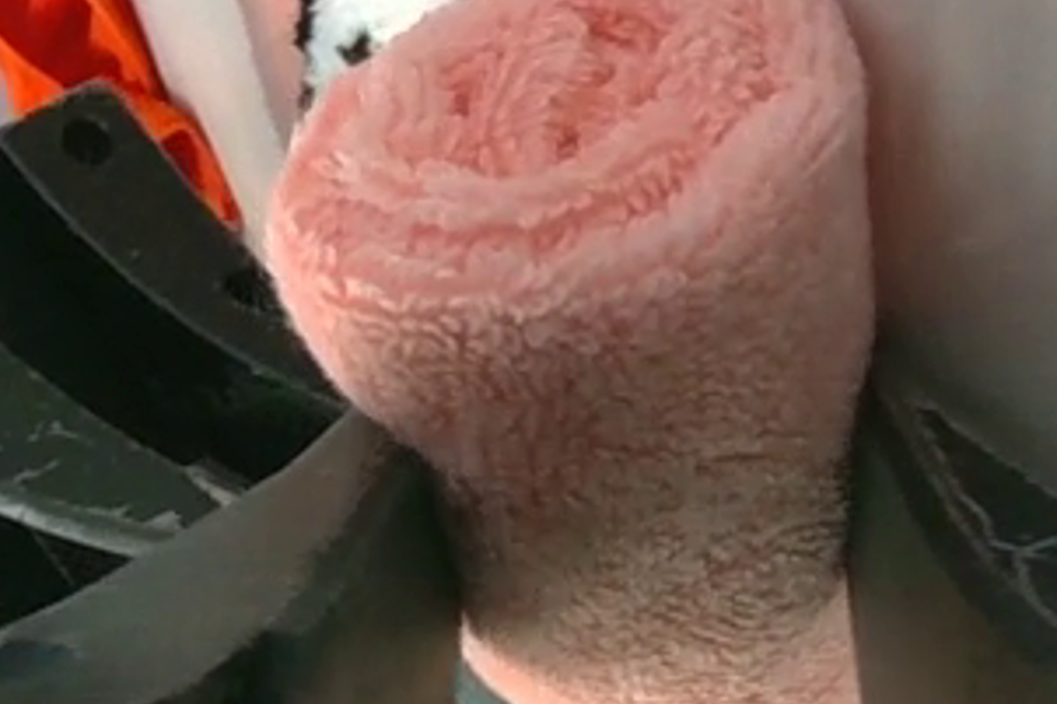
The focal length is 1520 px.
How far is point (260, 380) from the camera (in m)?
0.20
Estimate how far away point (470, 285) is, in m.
0.11
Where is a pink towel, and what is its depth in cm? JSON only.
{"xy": [572, 260], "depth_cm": 11.2}
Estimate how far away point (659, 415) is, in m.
0.12
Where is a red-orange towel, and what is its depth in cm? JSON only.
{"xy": [54, 50], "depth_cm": 59.8}
